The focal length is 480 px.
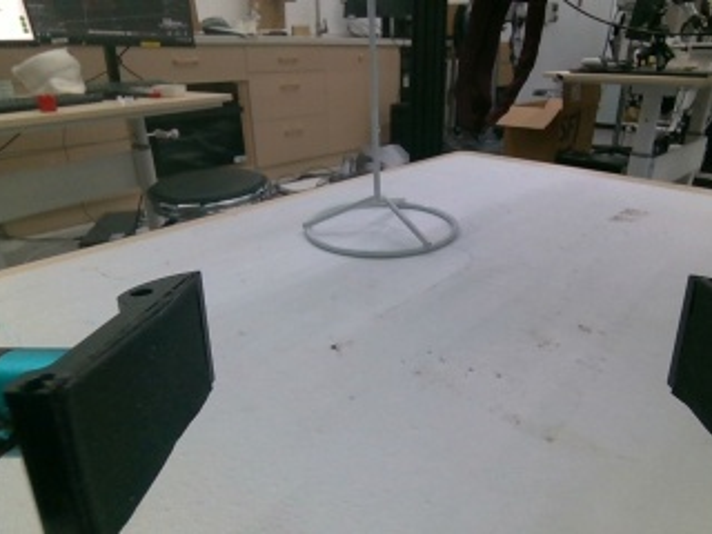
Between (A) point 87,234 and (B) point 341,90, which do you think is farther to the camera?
(B) point 341,90

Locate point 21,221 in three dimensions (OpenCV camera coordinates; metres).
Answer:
(-1.543, -0.211, 2.342)

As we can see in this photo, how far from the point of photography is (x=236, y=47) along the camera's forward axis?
2.619m

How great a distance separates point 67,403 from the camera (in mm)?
55

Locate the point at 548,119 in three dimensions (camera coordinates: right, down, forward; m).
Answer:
(0.856, -0.657, 2.080)

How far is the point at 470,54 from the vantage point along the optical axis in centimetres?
29.1

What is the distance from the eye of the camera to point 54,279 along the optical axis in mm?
364

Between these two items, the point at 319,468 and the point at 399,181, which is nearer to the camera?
the point at 319,468

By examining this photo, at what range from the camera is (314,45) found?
9.488 ft

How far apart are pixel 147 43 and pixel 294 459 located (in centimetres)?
197.5

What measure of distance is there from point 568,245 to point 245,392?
28.8cm

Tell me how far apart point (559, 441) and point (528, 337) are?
81 mm

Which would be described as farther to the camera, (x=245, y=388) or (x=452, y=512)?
(x=245, y=388)

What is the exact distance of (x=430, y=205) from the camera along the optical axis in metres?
0.501

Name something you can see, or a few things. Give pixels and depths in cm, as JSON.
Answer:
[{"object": "rack", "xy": [381, 230], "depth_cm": 43.7}, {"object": "mat", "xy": [499, 334], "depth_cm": 27.5}]

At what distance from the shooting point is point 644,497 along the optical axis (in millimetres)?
172

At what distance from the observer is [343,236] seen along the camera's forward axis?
0.424 m

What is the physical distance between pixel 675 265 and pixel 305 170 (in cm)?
293.0
